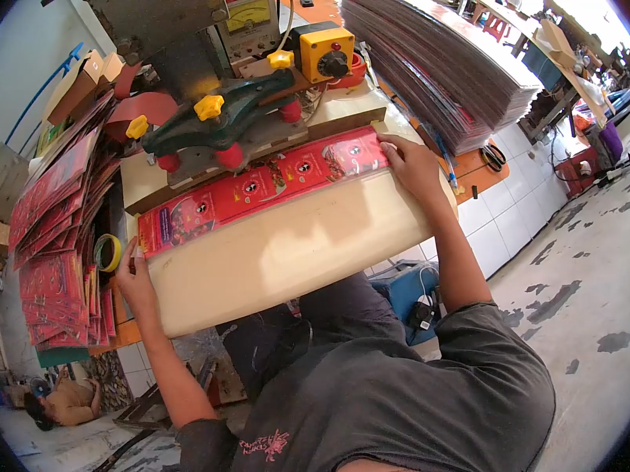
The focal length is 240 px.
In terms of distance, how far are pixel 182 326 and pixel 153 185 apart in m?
0.315

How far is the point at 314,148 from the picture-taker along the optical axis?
17.97 inches

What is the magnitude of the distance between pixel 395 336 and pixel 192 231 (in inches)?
19.58

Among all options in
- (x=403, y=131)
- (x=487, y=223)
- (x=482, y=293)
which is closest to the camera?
(x=482, y=293)

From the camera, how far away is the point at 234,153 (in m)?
0.334

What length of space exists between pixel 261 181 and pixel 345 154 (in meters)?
0.168

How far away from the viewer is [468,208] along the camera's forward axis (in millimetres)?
1318

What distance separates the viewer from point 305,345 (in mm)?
489

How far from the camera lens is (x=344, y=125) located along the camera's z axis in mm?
462

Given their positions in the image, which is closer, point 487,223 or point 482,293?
point 482,293

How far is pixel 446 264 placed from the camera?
0.392 m

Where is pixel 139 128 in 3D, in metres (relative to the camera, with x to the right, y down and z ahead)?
(-0.235, -0.142, 0.237)

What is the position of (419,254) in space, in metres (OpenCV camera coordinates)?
(0.549, 0.098, 1.195)

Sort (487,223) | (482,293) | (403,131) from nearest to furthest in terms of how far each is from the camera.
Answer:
1. (482,293)
2. (403,131)
3. (487,223)

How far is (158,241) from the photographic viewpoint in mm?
413

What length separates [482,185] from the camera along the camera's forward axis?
0.445 meters

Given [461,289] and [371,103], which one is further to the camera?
[371,103]

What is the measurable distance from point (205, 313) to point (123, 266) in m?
0.193

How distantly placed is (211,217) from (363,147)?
0.324 metres

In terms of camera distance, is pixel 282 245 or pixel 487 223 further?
pixel 487 223

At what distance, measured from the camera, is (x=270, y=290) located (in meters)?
0.398

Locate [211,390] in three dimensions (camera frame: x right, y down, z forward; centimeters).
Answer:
(-58.0, 88.7, 107.7)

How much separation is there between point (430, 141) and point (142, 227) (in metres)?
0.653
